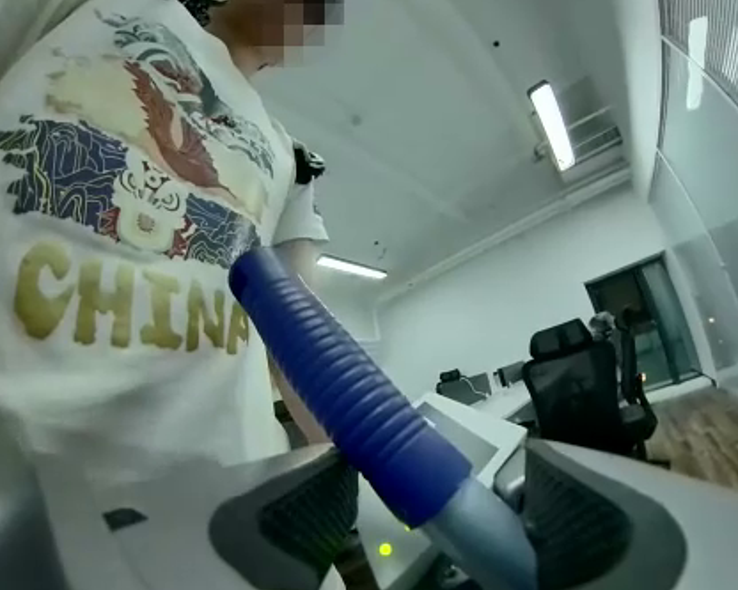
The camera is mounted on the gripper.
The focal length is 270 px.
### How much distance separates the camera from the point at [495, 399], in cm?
210.8 cm, roughly.

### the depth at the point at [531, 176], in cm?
The camera is 342.8 cm from the point at [531, 176].

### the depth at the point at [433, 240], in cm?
About 477.9 cm from the camera.

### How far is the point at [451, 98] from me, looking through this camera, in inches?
Around 96.6 in.

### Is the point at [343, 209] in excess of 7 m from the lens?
no

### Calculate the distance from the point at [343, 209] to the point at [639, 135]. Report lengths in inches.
Approximately 148.1 in.

